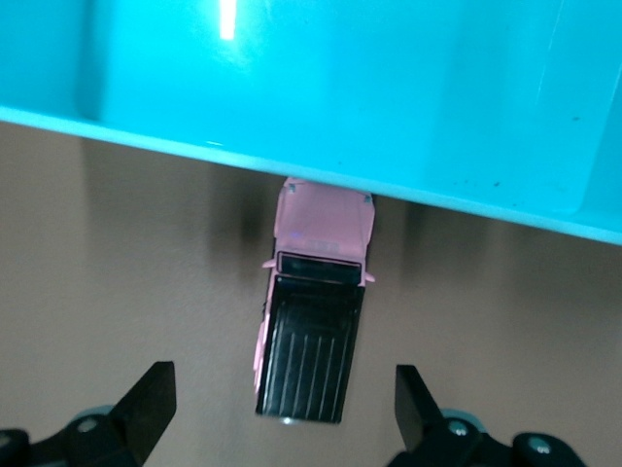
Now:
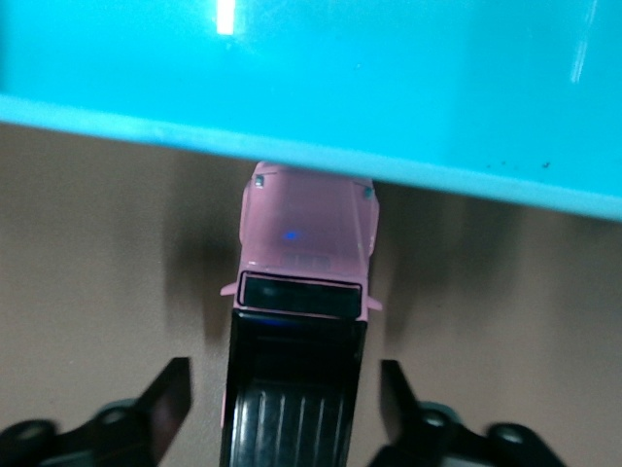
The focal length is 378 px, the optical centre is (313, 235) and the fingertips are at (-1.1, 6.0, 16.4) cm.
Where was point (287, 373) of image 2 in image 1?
[309, 319]
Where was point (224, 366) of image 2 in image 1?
[258, 306]
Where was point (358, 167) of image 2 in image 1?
[361, 186]
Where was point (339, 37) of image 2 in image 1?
[346, 79]
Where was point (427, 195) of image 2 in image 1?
[409, 202]
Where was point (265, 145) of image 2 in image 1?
[296, 169]
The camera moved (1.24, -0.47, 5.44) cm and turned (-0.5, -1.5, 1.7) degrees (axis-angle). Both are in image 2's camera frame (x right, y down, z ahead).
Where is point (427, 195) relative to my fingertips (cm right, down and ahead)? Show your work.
Match in image 1: (409, 202)
Lens distortion: small
With the camera's turn undone = (409, 202) rotated by (0.5, 1.5, -1.7) degrees = (419, 195)
Parallax in x = 419 - 427 = -8 px, too small to triangulate
Estimated depth ~ 16.3 cm
Right of the camera = (x - centre x) * depth / focal length = (427 - 313) * 16.3 / 378 = 4.9 cm
Down from the camera = (y - centre y) * depth / focal length = (195 - 235) * 16.3 / 378 = -1.7 cm
From the fingertips = (right, down, depth) - fingertips = (4.9, -1.7, 16.3) - (-1.1, 6.0, 16.4) = (6.0, -7.7, -0.1) cm
Between the fingers? no
